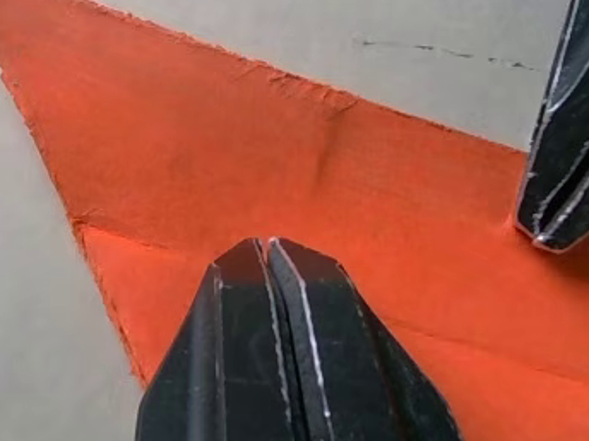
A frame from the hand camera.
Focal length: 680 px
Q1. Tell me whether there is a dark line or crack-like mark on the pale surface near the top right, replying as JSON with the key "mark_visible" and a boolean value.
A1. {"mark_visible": true}

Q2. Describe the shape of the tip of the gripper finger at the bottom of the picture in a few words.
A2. Tapered, with a narrow blunt end

Q3. Tell me if the surface at x=136, y=183 is nearer to the camera than 6cm. (yes/no)
A3. no

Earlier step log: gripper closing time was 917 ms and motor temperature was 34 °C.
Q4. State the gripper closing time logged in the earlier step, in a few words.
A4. 917 ms

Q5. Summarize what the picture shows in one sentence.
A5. Two black gripper fingers are seen over a flat, creased orange piece of material with frayed edges, lying on a pale grey surface.

Q6. Let me know whether the spot at x=230, y=137 is farther from the camera than 23cm. (yes/no)
A6. no

Q7. Depth to the surface at x=387, y=236, please. Roughly is fine.
A7. Along the camera's viewing axis, the surface at x=387, y=236 is 11cm out.

